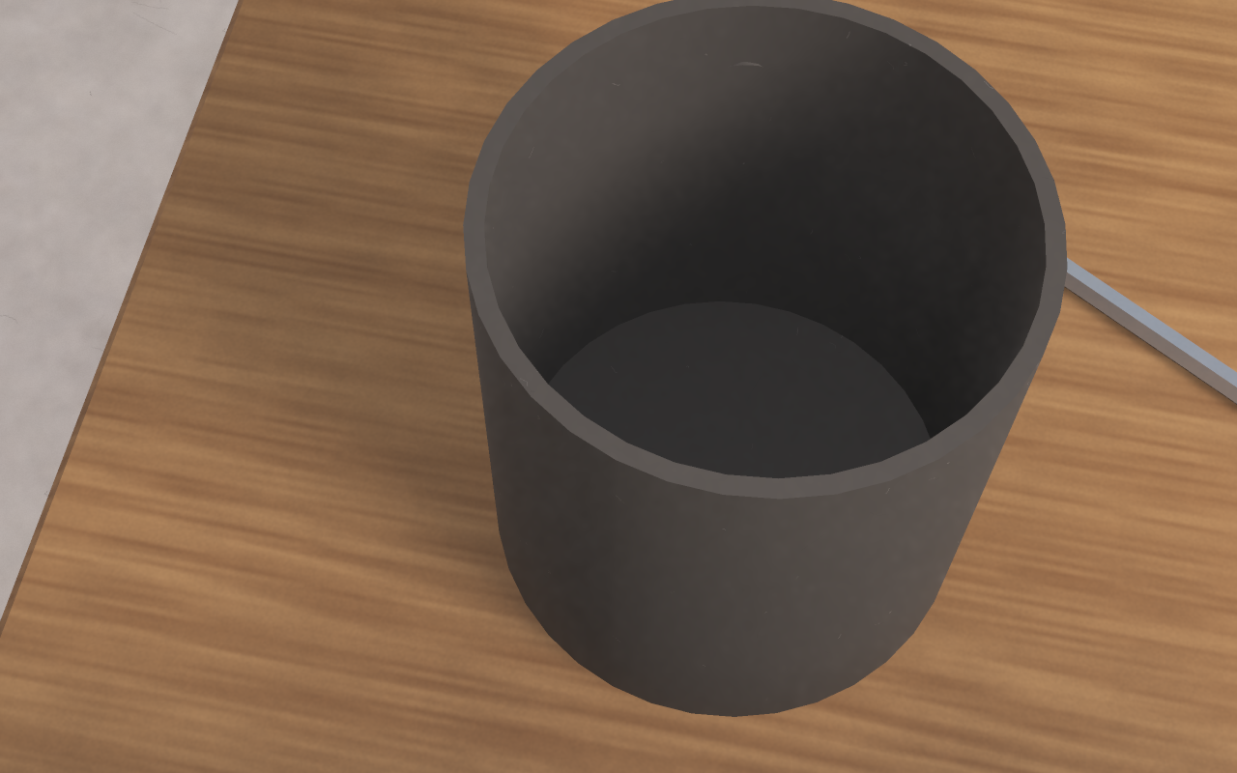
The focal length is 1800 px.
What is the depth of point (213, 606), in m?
0.329
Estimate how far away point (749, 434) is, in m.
0.342
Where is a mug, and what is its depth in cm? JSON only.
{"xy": [751, 331], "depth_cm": 35.3}
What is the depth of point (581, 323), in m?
0.342
